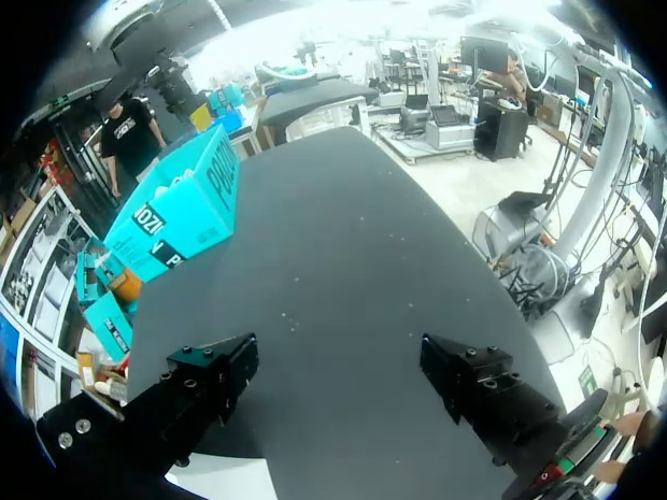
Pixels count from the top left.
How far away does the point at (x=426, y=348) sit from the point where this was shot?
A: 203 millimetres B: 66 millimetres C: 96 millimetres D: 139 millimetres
C
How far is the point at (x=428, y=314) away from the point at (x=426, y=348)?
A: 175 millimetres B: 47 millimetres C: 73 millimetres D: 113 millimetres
A
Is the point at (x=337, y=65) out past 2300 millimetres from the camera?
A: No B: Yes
B
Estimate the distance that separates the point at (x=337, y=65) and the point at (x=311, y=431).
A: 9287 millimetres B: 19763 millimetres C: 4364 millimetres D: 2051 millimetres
C
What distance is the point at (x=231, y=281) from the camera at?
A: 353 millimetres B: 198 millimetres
A
